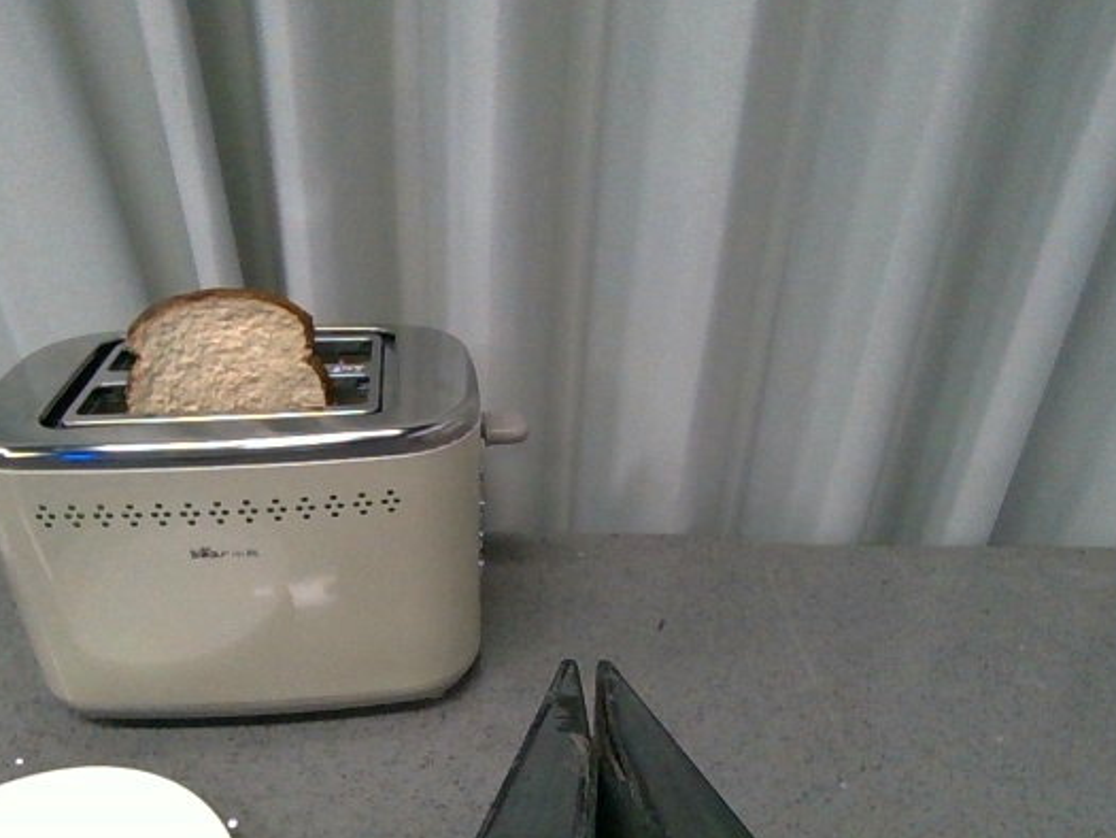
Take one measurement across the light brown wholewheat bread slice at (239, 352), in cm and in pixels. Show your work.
Real span ≈ 9.1 cm
Edge pixels: (130, 352), (315, 352)
Span in the image = 315 − 130 = 185 px
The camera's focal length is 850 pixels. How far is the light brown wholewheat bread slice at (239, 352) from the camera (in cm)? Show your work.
Distance from the camera = focal length × real span / span in the image = 850 × 9.1 / 185 = 41.8 cm
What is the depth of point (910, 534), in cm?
67.0
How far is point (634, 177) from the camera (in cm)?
55.1
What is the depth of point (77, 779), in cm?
42.5
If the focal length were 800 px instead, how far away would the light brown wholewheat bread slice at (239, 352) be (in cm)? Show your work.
Distance from the camera = focal length × real span / span in the image = 800 × 9.1 / 185 = 39.4 cm
